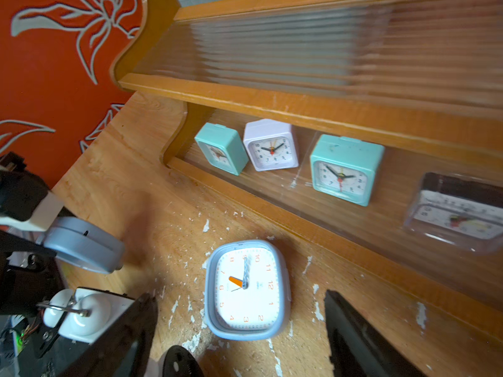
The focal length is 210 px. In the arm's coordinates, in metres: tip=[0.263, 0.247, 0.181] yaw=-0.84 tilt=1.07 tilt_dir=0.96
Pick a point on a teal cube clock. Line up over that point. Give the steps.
Teal cube clock: pixel (344, 159)
Going straight down, the gripper lands at: (298, 317)
Error right in the image ≈ 0.072 m
Error up in the image ≈ 0.119 m
Image right, in the arm's axes = (cos(yaw), sin(yaw)) = (cos(-0.84), sin(-0.84)) = (0.667, -0.745)
Image up, in the arm's axes = (-sin(yaw), cos(yaw)) = (0.745, 0.667)
Move = error right × image right + error up × image up = 0.072 × (0.667, -0.745) + 0.119 × (0.745, 0.667) = (0.137, 0.026) m
New position = tip + move = (0.263, 0.247) + (0.137, 0.026) = (0.400, 0.273) m
Distance to move = √(0.137² + 0.026²) = 0.139 m
Lined up before the move (within 0.02 m)? 0.139 ≥ 0.02, so no
